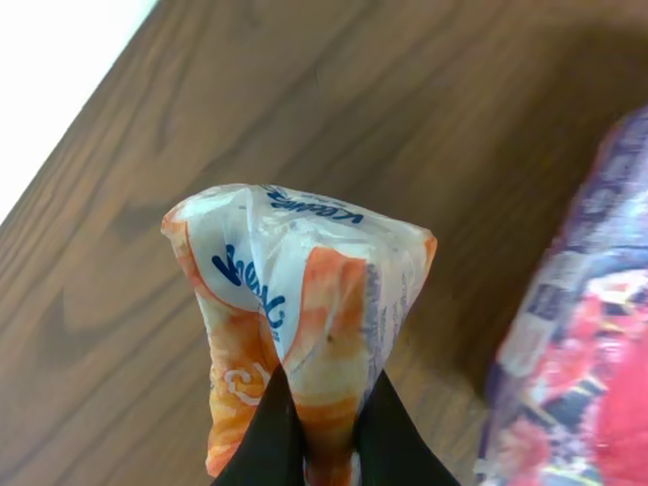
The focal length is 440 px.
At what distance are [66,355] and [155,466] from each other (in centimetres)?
7.4

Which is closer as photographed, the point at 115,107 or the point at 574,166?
the point at 574,166

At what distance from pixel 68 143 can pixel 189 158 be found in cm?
8.2

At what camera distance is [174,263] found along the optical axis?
0.206 m

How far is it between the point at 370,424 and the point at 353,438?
0.041ft

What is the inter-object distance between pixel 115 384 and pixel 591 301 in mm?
202

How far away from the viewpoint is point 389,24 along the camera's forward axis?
0.609 feet

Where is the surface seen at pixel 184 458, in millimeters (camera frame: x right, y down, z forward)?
(-62, 95, 193)

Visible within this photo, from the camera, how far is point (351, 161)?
0.604 feet

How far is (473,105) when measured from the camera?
0.171 meters

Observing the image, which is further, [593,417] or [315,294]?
[593,417]

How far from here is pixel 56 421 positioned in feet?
0.715

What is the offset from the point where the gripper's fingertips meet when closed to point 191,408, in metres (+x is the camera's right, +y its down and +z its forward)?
(-0.058, 0.039, 0.100)

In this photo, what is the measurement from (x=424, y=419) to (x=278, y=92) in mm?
150

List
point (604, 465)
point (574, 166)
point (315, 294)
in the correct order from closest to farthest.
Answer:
point (315, 294) → point (604, 465) → point (574, 166)

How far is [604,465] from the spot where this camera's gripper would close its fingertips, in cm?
6.6

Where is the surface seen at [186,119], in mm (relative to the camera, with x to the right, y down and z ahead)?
(-67, -61, 214)

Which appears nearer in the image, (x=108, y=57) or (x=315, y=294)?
(x=315, y=294)

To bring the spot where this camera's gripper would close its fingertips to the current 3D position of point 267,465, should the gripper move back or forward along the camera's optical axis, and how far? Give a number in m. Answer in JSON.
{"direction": "back", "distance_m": 0.037}

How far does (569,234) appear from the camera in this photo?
0.388 feet

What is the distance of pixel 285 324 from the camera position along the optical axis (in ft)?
0.248

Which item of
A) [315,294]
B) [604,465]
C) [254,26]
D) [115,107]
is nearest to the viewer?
[315,294]

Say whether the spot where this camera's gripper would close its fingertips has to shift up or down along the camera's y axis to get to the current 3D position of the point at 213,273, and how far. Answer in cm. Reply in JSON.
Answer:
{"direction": "up", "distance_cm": 2.8}

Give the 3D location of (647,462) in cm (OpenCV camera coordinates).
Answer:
(7.0, 4.8, 9.5)

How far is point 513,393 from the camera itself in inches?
4.32

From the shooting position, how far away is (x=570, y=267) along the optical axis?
0.364 ft

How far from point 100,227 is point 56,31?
0.120 meters
